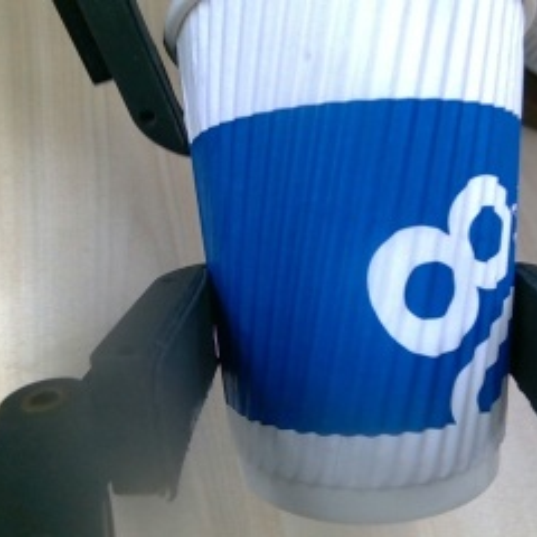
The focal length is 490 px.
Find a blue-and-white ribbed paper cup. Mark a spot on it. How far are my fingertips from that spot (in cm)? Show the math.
Where the fingertips would meet: at (355, 296), depth ≈ 11.2 cm
Blue-and-white ribbed paper cup: at (352, 97), depth ≈ 6.4 cm
Forward = object depth - fingertip depth = 6.4 - 11.2 = -4.8 cm
Right of the fingertips ≈ -0.4 cm
Down from the fingertips ≈ -2.9 cm
Straight-line distance = sqrt(forward^2 + right^2 + down^2) = sqrt((-4.8)^2 + (-0.4)^2 + (-2.9)^2) = 5.6 cm
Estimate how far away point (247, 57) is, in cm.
6.7
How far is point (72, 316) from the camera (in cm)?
18.2
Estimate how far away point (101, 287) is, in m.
0.186
